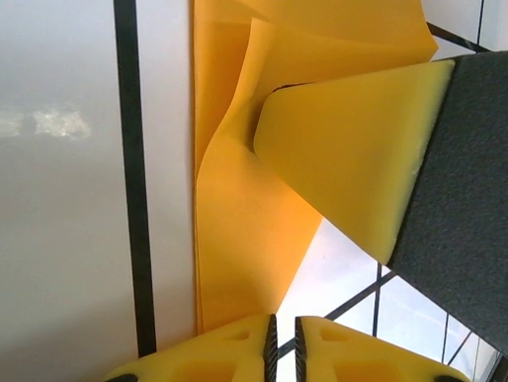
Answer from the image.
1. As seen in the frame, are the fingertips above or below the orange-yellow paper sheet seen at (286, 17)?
below
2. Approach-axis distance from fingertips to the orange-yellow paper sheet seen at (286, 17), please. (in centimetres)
3.2
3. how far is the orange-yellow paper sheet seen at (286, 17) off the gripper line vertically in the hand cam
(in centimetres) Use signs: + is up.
+6.8
